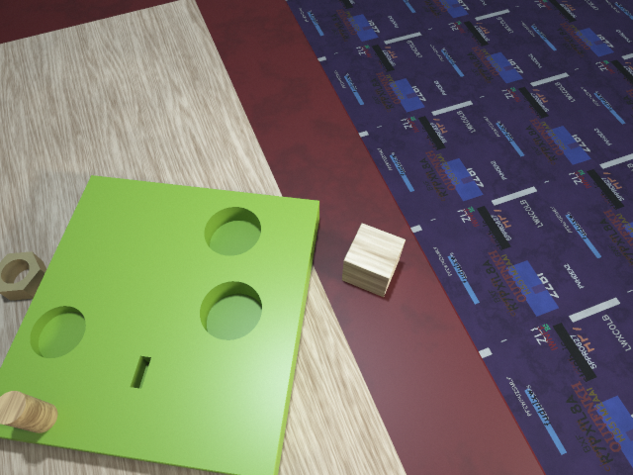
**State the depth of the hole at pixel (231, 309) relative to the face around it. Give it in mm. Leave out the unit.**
23

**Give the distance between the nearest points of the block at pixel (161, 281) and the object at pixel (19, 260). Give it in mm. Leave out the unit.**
11

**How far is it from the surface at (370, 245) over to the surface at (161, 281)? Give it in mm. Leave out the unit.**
154

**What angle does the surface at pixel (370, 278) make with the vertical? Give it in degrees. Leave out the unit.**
0

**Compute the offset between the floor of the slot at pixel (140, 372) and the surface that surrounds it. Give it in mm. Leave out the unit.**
15

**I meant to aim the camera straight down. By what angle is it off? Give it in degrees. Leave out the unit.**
30

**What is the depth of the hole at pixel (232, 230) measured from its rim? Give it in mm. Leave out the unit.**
20

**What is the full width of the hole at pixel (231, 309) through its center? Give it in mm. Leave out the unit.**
44

